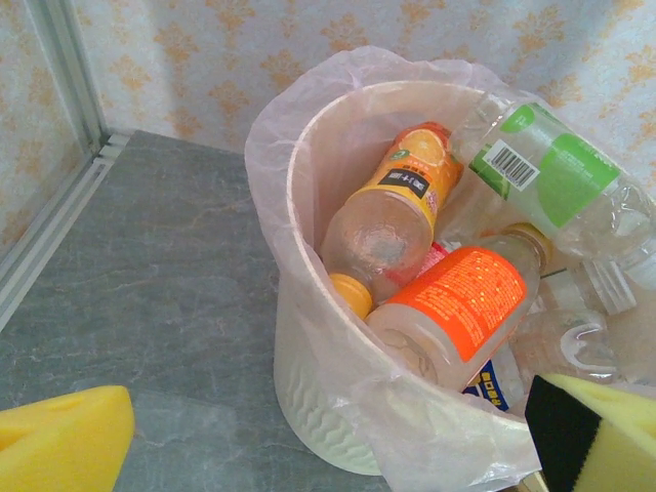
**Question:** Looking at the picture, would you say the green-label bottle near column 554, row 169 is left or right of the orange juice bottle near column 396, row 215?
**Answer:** Right.

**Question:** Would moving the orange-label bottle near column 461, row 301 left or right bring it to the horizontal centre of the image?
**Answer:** Left.

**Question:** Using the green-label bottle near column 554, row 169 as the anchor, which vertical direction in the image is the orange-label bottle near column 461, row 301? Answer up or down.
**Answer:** Down.

